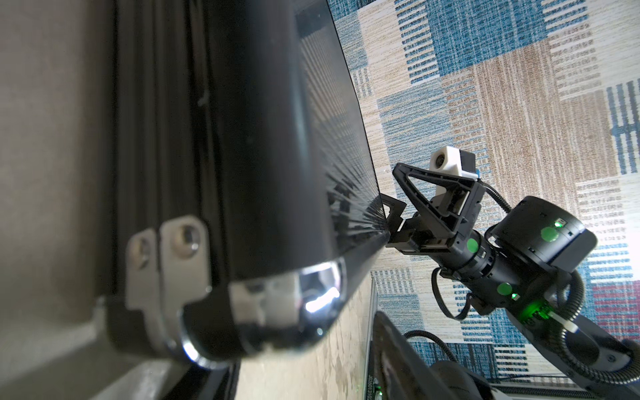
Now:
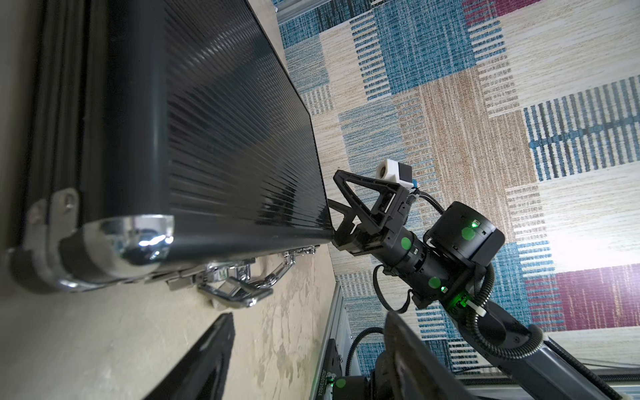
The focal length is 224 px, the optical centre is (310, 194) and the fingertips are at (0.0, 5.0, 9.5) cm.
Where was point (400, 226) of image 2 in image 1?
[471, 228]
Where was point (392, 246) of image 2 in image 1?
[462, 251]
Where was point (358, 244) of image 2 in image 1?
[413, 244]
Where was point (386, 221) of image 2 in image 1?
[459, 225]
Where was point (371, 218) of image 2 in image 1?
[441, 221]
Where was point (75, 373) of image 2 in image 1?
out of view
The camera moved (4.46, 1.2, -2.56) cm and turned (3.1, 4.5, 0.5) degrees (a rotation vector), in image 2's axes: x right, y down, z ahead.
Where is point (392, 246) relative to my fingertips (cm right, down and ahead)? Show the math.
In image 1: (462, 251)
Lens distortion: small
Without the rotation = (462, 251) rotated by (-3.1, -4.5, -0.5) degrees = (440, 260)
Disparity in x = 440 − 392 = 48 px
Pixels from centre = 440 − 310 = 130 px
Depth = (focal length × move right − pixels from centre × move ahead) / disparity = (224 × 4.46 − 130 × (-2.56)) / 48 = (999.04 − (-332.8)) / 48 = 1331.84 / 48 = 27.7 cm
Right of the camera ≈ 10.3 cm
Down from the camera ≈ 6.0 cm
Offset = (right, down, depth) − fingertips = (10.3, 6.0, 27.7) − (0.0, 5.0, 9.5) = (10.3, 1.0, 18.2) cm
Would closing now pinch that exact spot? no
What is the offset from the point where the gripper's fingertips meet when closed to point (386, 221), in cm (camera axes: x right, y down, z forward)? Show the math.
In image 1: (459, 225)
Lens distortion: small
Without the rotation = (459, 225) rotated by (-3.1, -4.5, -0.5) degrees = (436, 235)
Disparity in x = 436 − 386 = 50 px
Pixels from centre = 436 − 310 = 126 px
Depth = (focal length × move right − pixels from centre × move ahead) / disparity = (224 × 4.46 − 126 × (-2.56)) / 50 = (999.04 − (-322.56)) / 50 = 1321.6 / 50 = 26.4 cm
Right of the camera ≈ 9.0 cm
Down from the camera ≈ 3.0 cm
Offset = (right, down, depth) − fingertips = (9.0, 3.0, 26.4) − (0.0, 5.0, 9.5) = (9.0, -2.0, 16.9) cm
Would closing now pinch that exact spot? no
